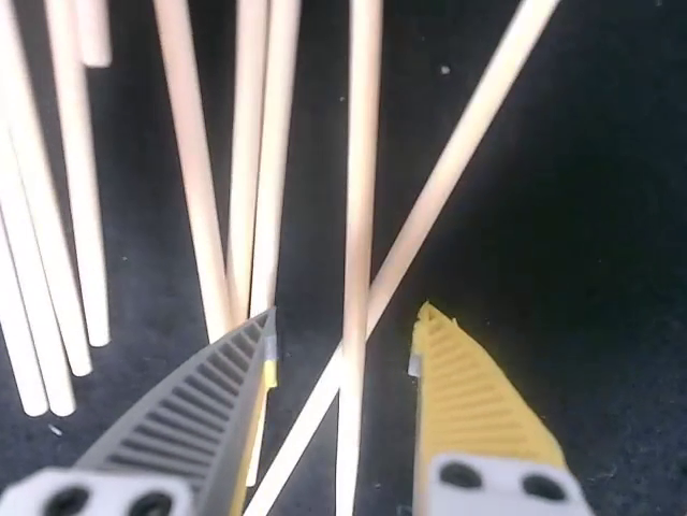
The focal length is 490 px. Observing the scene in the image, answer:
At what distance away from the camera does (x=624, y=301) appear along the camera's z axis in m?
0.124

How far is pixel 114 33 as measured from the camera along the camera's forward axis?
0.112 meters

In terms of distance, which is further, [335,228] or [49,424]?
[49,424]

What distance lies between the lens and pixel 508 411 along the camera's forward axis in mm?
91

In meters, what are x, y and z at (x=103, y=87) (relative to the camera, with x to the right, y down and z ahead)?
(-0.054, -0.039, 0.117)

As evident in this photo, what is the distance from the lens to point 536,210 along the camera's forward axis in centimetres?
11.9

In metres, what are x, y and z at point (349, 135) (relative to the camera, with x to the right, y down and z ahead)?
(0.004, -0.027, 0.113)

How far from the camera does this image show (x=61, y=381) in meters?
0.141

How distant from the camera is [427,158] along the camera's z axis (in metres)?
0.117

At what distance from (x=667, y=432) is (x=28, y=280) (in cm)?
17.9

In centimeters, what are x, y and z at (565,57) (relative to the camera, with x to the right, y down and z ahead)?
(5.1, -4.2, 10.7)

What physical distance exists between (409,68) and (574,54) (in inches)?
1.39

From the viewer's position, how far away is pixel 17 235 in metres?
0.126

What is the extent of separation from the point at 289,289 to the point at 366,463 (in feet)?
0.196

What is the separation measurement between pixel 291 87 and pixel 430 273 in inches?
2.26

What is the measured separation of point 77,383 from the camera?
0.473 ft

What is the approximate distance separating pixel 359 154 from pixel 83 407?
0.111 m

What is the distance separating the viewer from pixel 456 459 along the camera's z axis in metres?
0.078

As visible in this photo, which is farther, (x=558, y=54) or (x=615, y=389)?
(x=615, y=389)

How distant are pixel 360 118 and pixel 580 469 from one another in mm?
118

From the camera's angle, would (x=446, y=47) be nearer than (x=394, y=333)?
Yes
